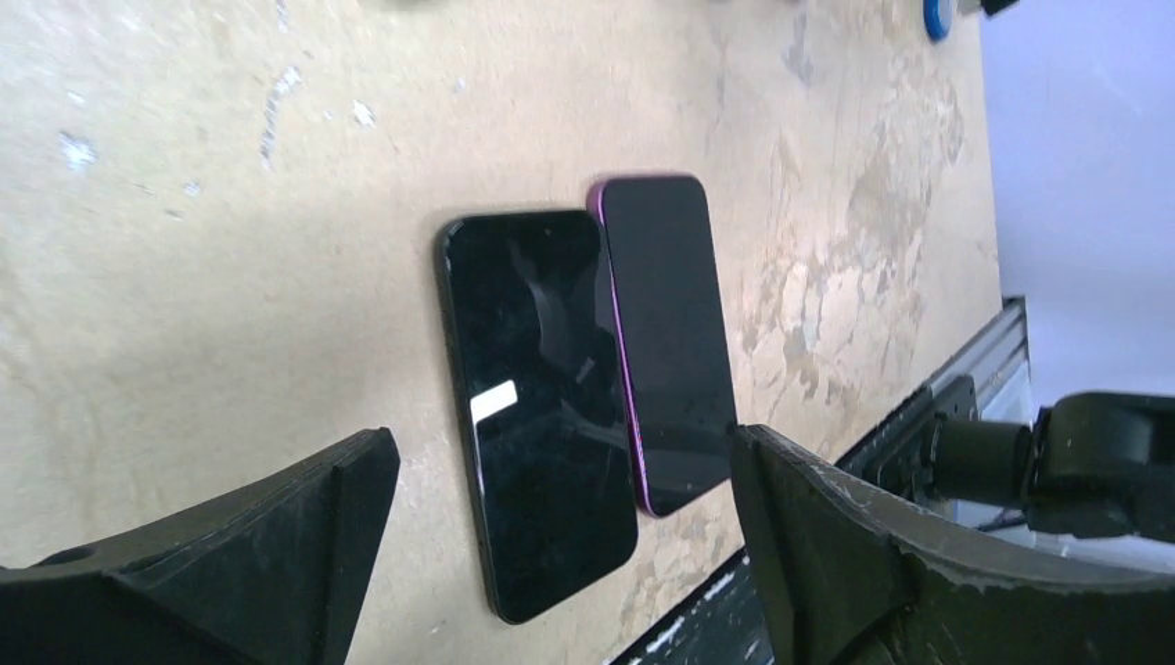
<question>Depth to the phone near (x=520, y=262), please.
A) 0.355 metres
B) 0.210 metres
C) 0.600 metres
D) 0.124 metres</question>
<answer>B</answer>
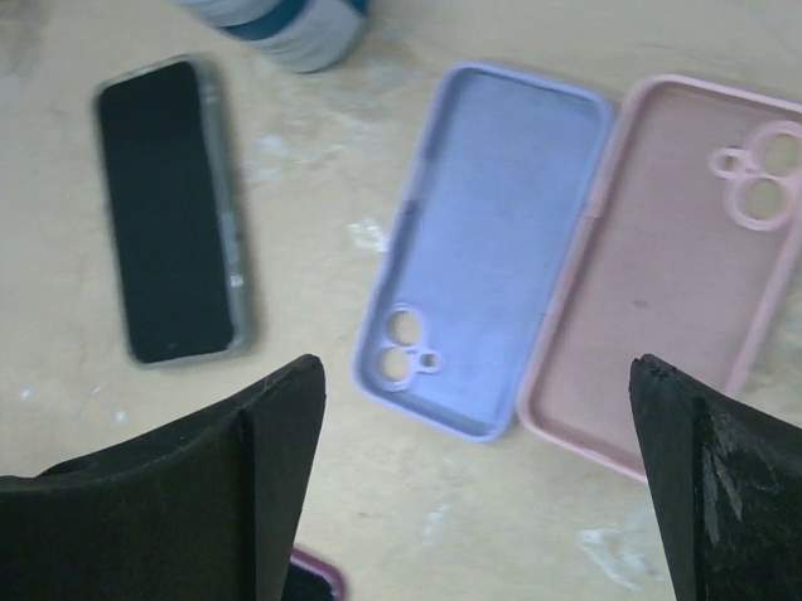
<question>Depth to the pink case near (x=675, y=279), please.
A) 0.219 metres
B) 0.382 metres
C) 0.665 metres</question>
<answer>A</answer>
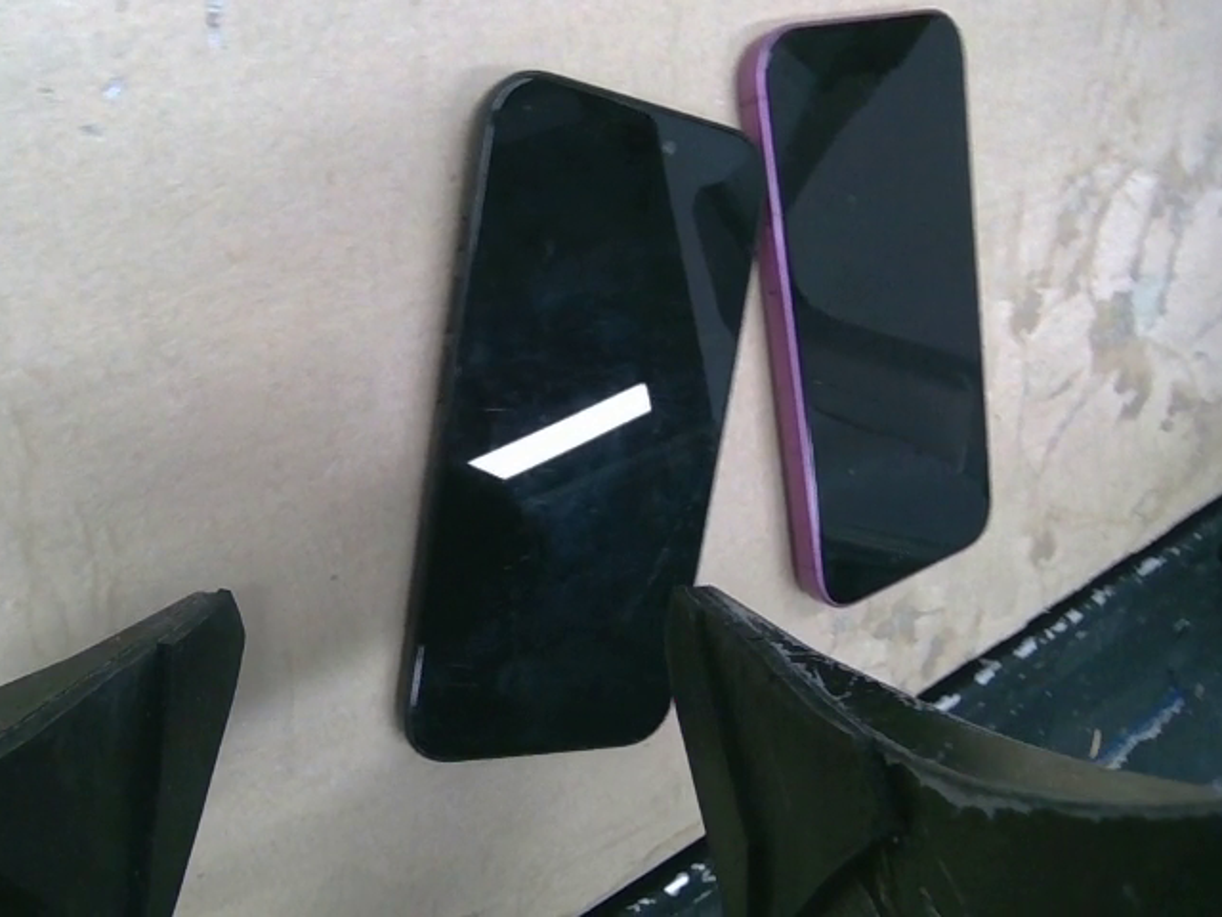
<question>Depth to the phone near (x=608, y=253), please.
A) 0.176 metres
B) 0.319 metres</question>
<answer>A</answer>
